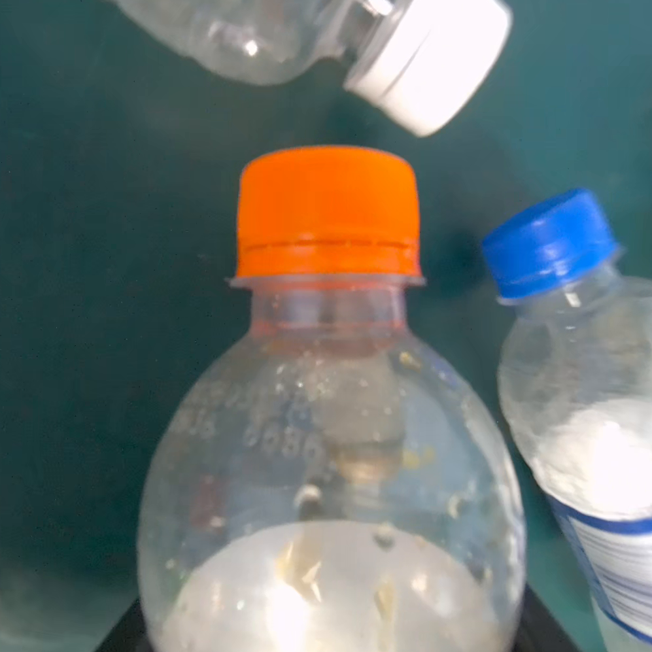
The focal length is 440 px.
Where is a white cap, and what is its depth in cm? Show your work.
Pixel: (425, 72)
Endpoints: (400, 17), (485, 76)
Size in the image = √((485 - 400)² + (76 - 17)²) = 103 px
Actual size ≈ 2.0 cm
Depth = focal length × actual size / size in the image = 440 × 2.0 / 103 = 8.5 cm
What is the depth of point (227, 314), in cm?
11.2
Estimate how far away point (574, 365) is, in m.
0.11
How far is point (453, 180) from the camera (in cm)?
13.1
